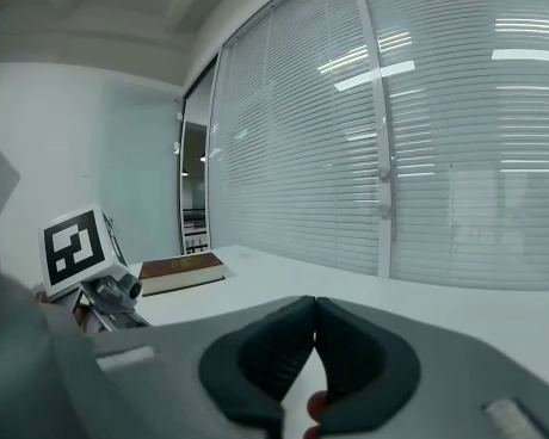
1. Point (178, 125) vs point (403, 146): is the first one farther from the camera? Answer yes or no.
Yes.
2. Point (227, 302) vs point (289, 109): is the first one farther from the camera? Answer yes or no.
No.
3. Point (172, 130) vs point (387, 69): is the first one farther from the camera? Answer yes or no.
Yes.
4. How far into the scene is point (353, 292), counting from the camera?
Approximately 0.391 m.
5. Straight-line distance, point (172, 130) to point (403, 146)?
Approximately 2.378 m.
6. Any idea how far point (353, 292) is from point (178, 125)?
Approximately 2.459 m.
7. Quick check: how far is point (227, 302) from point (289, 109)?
Approximately 0.715 m.
